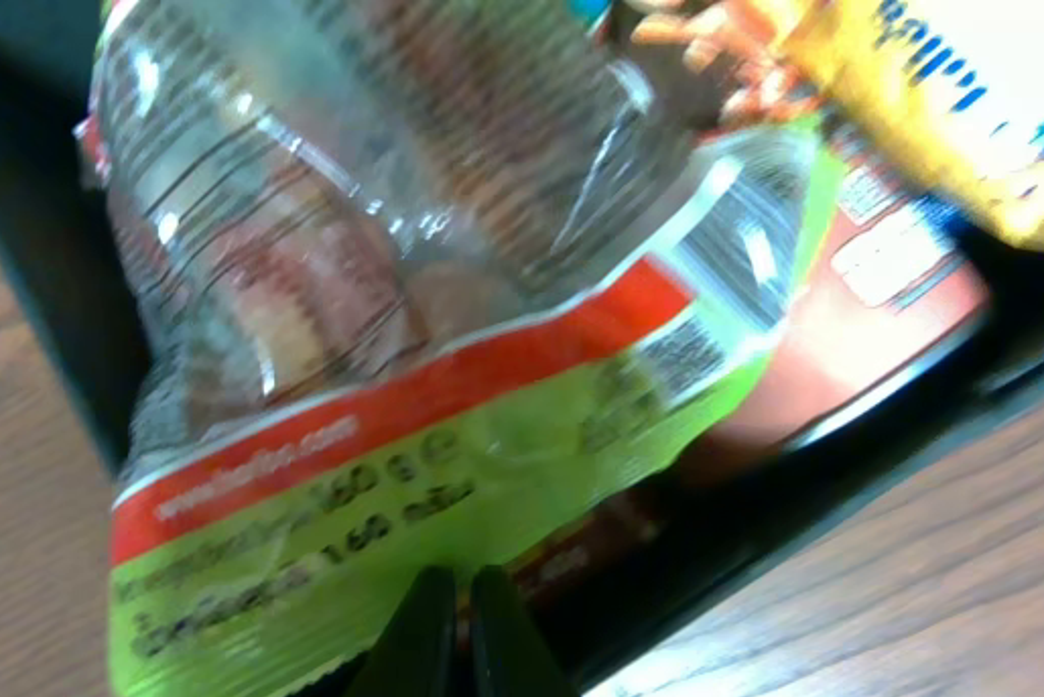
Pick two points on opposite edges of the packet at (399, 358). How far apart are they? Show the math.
Real size ≈ 8.7 cm
Edges: (157, 365), (770, 348)
Apparent size = sqrt((770 - 157)^2 + (365 - 348)^2) = 613 px
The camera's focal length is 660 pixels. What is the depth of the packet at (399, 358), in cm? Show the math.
Depth = focal length * real size / apparent size = 660 * 8.7 / 613 = 9.4 cm
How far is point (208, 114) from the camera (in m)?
0.094
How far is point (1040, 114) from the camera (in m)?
0.098
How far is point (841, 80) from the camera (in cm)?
10.7
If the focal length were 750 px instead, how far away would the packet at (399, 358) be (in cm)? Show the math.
Depth = focal length * real size / apparent size = 750 * 8.7 / 613 = 10.6 cm
